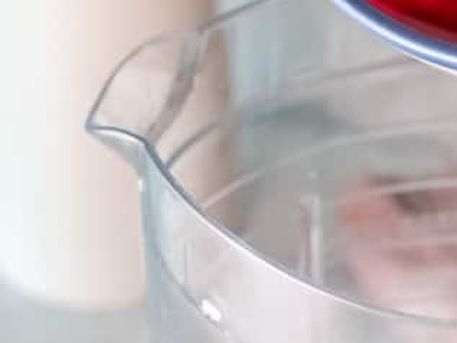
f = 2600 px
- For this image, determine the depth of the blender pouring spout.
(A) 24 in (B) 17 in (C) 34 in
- A
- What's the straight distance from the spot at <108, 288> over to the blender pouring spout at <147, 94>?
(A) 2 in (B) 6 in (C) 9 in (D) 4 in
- C
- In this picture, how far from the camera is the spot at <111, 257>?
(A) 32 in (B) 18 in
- A
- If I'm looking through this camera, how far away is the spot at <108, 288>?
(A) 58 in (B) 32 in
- B
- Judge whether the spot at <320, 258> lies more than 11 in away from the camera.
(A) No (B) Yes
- B
